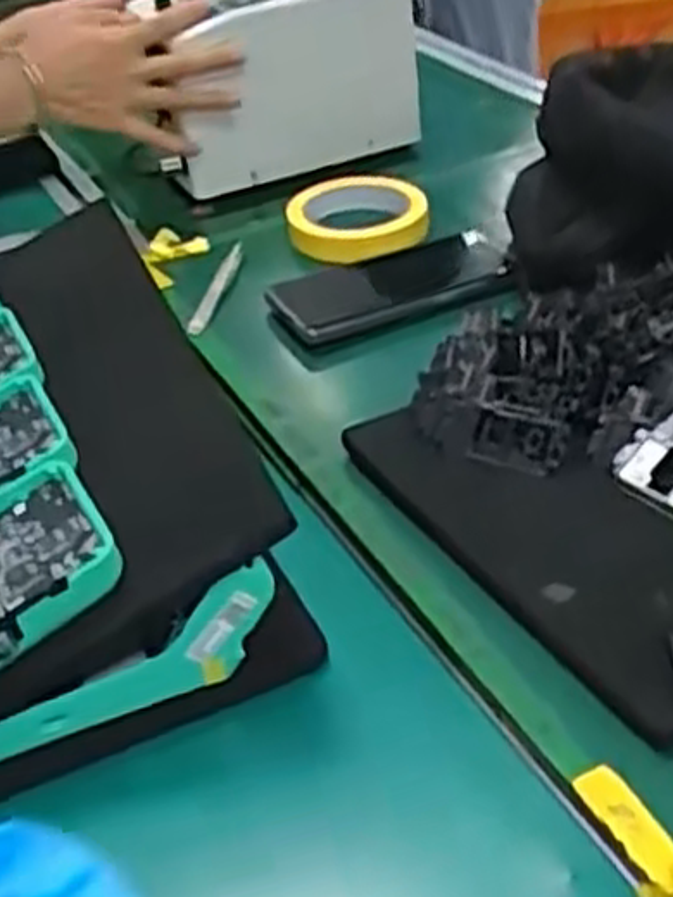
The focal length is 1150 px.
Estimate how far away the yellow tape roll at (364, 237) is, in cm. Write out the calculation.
Edges: (287, 232), (428, 201)
Actual span ≈ 10.6 cm
Apparent span = √((428 − 287)² + (232 − 201)²) = 144 px
Depth = focal length × actual span ÷ apparent span = 1150 × 10.6 ÷ 144 = 84.7 cm
